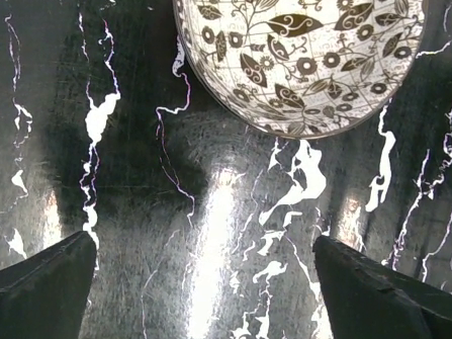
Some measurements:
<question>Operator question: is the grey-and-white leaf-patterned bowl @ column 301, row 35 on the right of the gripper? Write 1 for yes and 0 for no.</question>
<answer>1</answer>
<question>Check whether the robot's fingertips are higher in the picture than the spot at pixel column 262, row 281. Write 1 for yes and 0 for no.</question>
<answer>1</answer>
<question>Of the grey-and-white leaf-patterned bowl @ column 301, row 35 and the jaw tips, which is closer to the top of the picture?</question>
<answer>the grey-and-white leaf-patterned bowl @ column 301, row 35</answer>
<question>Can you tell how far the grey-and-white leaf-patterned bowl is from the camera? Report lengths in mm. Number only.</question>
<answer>213</answer>
